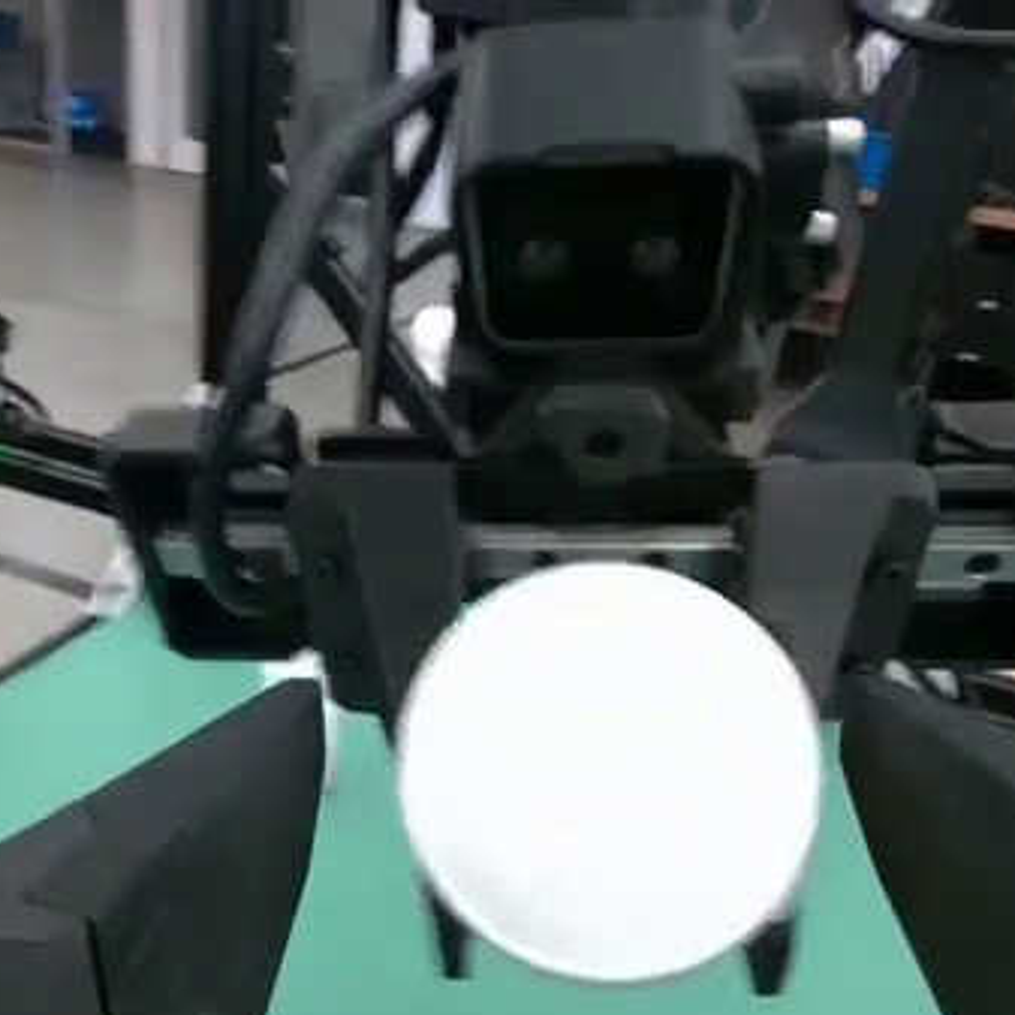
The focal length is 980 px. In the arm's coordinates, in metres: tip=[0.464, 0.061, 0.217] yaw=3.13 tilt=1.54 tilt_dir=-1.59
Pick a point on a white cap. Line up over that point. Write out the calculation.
White cap: at (609, 775)
Where the gripper would land: (580, 711)
Offset right in the image ≈ 0.002 m
Offset up in the image ≈ -0.013 m
Image right, in the arm's axes = (cos(yaw), sin(yaw)) = (cos(3.13), sin(3.13)) = (-1.000, 0.012)
Image up, in the arm's axes = (-sin(yaw), cos(yaw)) = (-0.012, -1.000)
Move = offset right × image right + offset up × image up = 0.002 × (-1.000, 0.012) + (-0.013) × (-0.012, -1.000) = (-0.002, 0.013) m
New position = tip + move = (0.464, 0.061) + (-0.002, 0.013) = (0.462, 0.074) m
Distance to move = √((-0.002)² + 0.013²) = 0.013 m
Lined up to begin with (within 0.02 m)? 0.013 < 0.02, so yes
